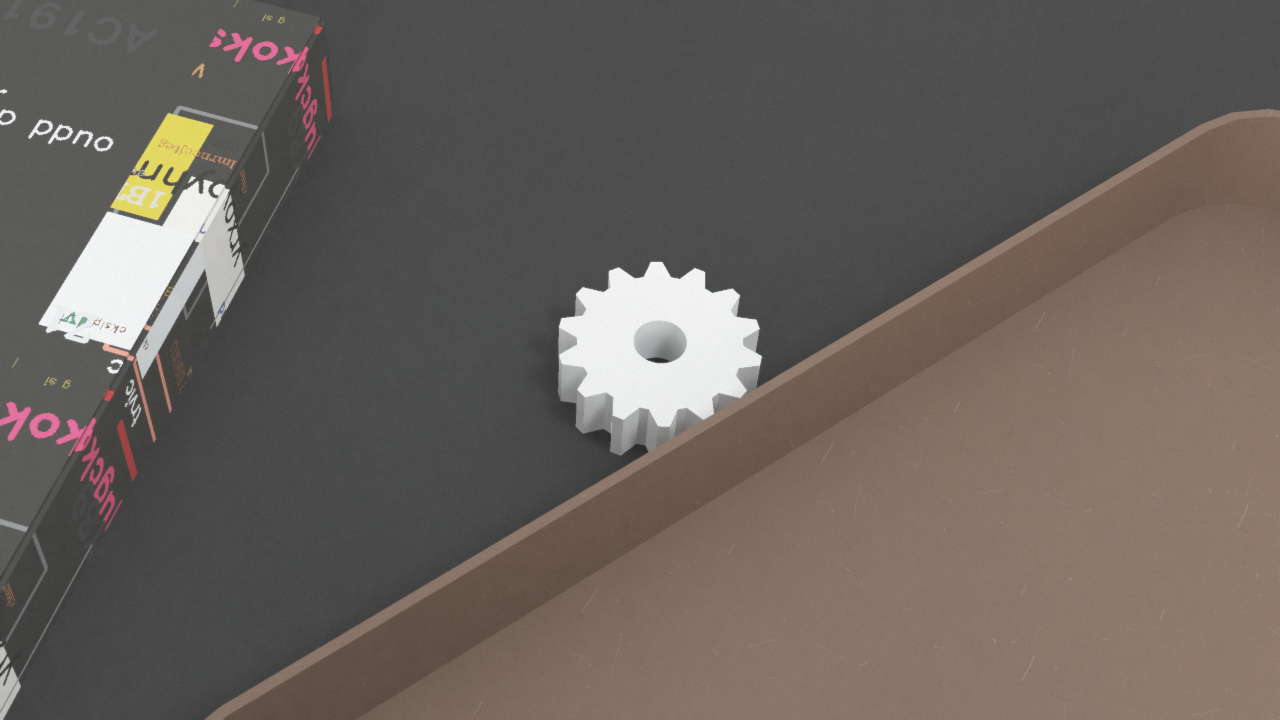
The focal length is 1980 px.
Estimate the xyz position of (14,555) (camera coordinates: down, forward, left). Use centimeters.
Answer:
(3.4, 34.3, 10.8)

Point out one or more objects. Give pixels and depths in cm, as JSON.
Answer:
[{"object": "gear", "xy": [654, 330], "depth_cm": 40.2}]

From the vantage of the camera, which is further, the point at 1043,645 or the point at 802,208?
the point at 802,208

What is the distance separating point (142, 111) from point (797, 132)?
144mm

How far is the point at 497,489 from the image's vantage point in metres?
0.39

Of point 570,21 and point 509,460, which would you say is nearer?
point 509,460

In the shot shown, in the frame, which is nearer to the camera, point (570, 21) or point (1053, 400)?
point (1053, 400)

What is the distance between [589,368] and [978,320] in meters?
0.08

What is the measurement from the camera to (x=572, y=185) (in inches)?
17.17

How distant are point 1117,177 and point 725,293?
0.08 meters

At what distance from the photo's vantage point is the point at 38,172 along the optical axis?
393 millimetres

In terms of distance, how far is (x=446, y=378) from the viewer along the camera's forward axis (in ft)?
1.32

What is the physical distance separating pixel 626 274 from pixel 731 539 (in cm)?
6.1

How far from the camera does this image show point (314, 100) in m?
0.43

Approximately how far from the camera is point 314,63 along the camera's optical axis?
424 mm

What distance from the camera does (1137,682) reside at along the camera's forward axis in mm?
367

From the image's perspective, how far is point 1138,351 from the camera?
41.3 cm

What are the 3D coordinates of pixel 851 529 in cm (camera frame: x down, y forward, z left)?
(3.3, 38.4, -4.1)
